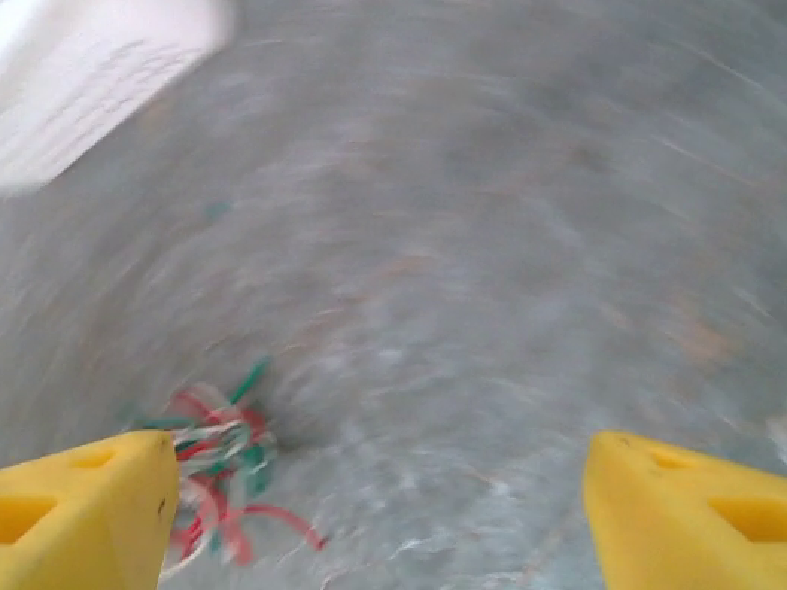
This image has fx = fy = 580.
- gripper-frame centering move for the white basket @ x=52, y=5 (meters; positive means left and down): +0.109, -0.059
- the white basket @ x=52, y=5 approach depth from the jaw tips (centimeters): 13.9
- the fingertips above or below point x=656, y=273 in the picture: below
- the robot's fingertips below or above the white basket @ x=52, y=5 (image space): below
